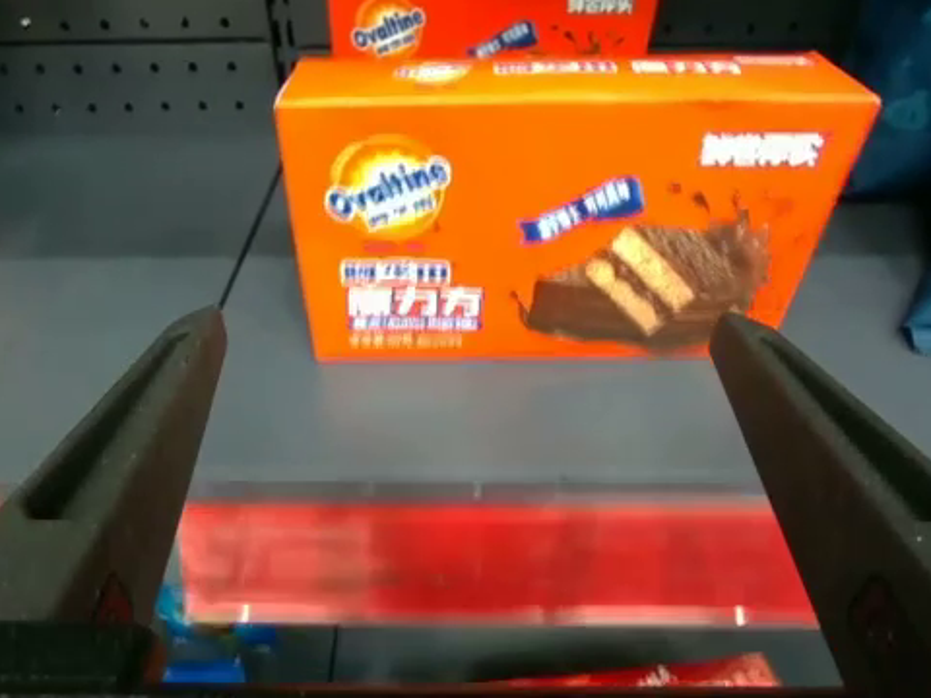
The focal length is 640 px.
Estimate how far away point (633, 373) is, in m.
0.251
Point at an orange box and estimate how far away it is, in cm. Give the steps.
Position in the image: (549, 206)
Opposite edges: (291, 211), (832, 204)
Apparent size = sqrt((832 - 291)^2 + (211 - 204)^2) = 541 px
Real size: about 18.4 cm
Depth = focal length * real size / apparent size = 640 * 18.4 / 541 = 21.8 cm
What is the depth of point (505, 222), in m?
0.220
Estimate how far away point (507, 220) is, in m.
0.219
